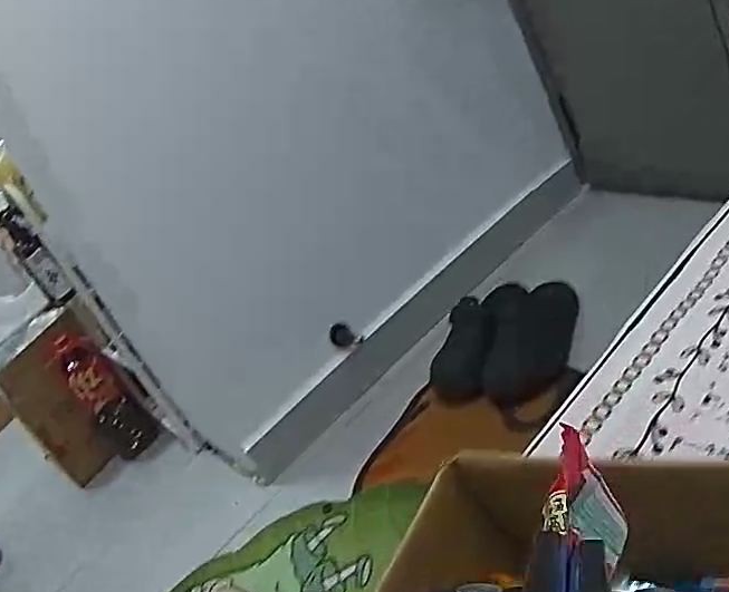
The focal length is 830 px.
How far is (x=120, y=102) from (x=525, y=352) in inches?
29.47

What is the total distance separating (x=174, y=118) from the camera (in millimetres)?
1302

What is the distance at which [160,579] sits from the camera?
135.3 centimetres

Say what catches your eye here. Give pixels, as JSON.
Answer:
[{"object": "thin red wrapper", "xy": [573, 483]}]

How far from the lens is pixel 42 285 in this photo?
61.44 inches

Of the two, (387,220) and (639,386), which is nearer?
(639,386)

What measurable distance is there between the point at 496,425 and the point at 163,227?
0.61 m

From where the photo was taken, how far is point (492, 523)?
36.8 centimetres

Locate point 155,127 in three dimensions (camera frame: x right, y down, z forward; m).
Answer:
(-0.340, -0.265, 1.289)

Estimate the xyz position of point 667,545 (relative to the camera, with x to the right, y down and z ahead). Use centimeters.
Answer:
(12.2, 10.3, 31.6)

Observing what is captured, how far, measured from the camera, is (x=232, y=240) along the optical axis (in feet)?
4.52

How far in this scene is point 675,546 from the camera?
0.31m

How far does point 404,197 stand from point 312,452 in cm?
48.4

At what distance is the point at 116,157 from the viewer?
1.27 m

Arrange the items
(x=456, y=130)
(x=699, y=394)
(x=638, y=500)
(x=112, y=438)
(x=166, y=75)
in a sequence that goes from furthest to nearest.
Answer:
(x=112, y=438), (x=456, y=130), (x=166, y=75), (x=699, y=394), (x=638, y=500)

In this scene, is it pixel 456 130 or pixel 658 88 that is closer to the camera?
pixel 658 88

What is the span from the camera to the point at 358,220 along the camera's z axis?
1.48 m

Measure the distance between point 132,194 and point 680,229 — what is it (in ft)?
3.14
